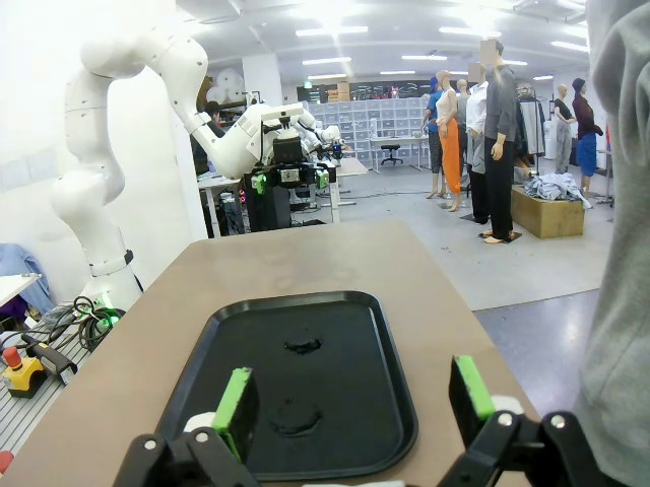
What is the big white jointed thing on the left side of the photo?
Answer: A robot arm
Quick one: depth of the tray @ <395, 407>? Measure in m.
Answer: 0.35 metres
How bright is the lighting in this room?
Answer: The room is brightly lit, with the ceiling lights looking washed out.
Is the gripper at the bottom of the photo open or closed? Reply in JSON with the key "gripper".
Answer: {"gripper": "open"}
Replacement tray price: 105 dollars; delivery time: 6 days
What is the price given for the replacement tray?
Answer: The replacement tray price is 105 dollars.
